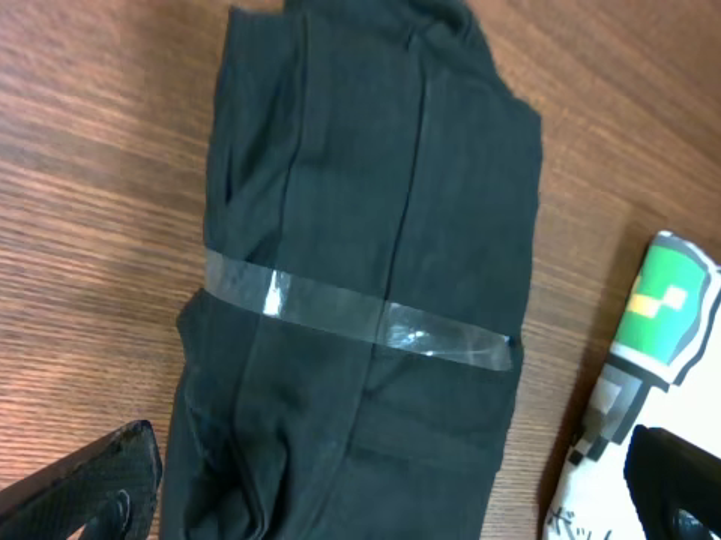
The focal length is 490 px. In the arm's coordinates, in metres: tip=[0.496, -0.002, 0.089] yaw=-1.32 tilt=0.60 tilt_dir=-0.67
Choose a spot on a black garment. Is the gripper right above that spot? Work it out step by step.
Black garment: pixel (337, 443)
Spot straight below the gripper: (329, 385)
Gap right in the picture: about 0.002 m
Gap up in the picture: about -0.016 m
Picture right, in the arm's axes = (cos(yaw), sin(yaw)) = (cos(-1.32), sin(-1.32)) = (0.248, -0.969)
Picture up, in the arm's axes = (-sin(yaw), cos(yaw)) = (0.969, 0.248)
Move = gap right * picture right + gap up * picture up = 0.002 * (0.248, -0.969) + (-0.016) * (0.969, 0.248) = (-0.015, -0.006) m
New position = tip + move = (0.496, -0.002) + (-0.015, -0.006) = (0.481, -0.008) m
Length of the move = sqrt((-0.015)^2 + (-0.006)^2) = 0.016 m
Lined up (within 0.02 m)? 0.016 < 0.02, so yes
